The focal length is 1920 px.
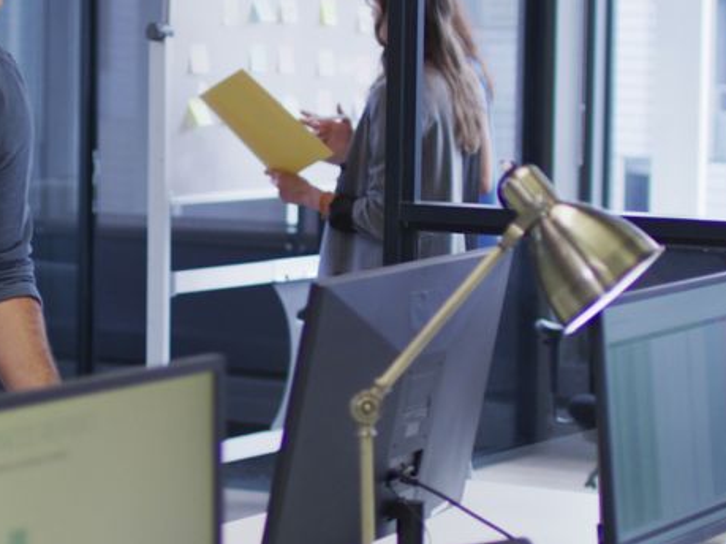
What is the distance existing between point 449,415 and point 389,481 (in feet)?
0.43

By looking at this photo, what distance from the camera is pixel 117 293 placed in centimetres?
665

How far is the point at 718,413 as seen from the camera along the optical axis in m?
2.30

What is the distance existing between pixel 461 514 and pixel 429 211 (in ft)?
2.63

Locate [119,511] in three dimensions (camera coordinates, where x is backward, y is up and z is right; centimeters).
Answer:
(-134, -17, -17)

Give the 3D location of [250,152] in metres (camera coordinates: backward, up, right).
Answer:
(-5.15, 0.32, -0.30)

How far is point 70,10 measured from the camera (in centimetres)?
652

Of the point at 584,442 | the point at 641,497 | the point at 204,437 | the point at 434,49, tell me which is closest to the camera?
the point at 204,437

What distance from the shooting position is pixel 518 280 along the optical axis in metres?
6.56

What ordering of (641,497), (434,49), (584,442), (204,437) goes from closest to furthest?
(204,437)
(641,497)
(434,49)
(584,442)

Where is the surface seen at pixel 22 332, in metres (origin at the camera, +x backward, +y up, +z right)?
(-2.64, -0.08, -0.47)

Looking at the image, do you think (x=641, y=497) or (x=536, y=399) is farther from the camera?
(x=536, y=399)

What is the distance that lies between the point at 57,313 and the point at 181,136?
1.83m

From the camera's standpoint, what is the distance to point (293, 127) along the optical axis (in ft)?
15.9

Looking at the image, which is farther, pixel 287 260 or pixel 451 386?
pixel 287 260

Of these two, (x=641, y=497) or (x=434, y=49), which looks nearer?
(x=641, y=497)

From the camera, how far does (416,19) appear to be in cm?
341

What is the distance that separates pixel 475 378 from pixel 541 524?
52 centimetres

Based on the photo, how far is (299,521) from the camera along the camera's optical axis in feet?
6.42

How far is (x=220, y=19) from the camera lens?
5.07 meters

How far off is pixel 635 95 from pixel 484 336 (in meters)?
4.64

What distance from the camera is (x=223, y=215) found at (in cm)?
651

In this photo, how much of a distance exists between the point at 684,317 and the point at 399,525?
0.40 m
